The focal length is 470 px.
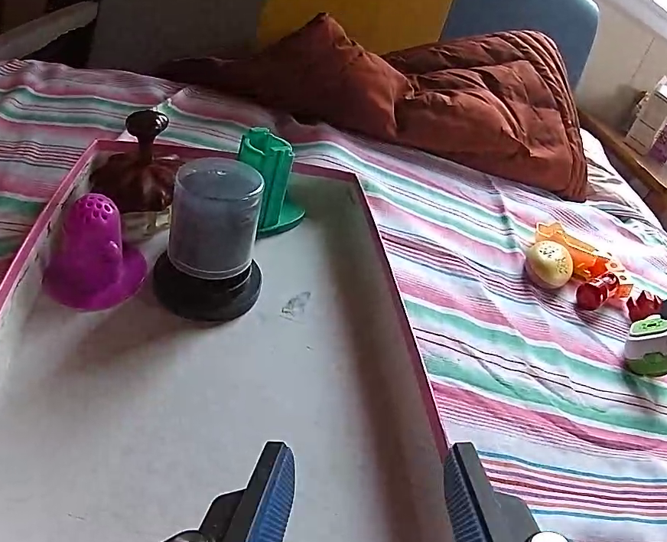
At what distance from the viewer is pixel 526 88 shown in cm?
59.8

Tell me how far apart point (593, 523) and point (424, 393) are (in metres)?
0.121

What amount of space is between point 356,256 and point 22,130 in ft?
1.028

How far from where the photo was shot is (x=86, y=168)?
27.3 centimetres

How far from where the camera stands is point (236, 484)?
0.165 m

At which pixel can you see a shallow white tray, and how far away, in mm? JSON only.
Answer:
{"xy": [148, 445], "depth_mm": 167}

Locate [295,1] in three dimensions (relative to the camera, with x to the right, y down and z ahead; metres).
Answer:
(-0.088, -0.572, 0.878)

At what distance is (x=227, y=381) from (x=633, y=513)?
234 mm

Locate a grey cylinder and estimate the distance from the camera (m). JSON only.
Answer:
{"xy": [216, 237], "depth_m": 0.207}

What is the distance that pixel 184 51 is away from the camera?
0.919 metres

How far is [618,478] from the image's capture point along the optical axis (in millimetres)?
221

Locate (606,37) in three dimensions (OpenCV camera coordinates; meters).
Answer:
(0.822, -0.762, 1.159)

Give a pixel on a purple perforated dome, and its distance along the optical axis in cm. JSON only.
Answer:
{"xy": [95, 252], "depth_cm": 20.7}

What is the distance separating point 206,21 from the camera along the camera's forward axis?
0.889 m

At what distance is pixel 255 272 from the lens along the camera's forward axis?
0.252 meters

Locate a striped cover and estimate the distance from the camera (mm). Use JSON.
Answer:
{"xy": [531, 406], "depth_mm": 249}

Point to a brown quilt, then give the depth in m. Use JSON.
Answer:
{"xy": [477, 99], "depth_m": 0.513}

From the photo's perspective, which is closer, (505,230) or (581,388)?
(581,388)

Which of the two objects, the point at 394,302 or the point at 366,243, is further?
the point at 366,243

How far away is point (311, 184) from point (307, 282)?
87mm

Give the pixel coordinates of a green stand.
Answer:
[268, 184]

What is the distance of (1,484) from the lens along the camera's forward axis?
132 mm

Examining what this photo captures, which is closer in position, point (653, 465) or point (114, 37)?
point (653, 465)
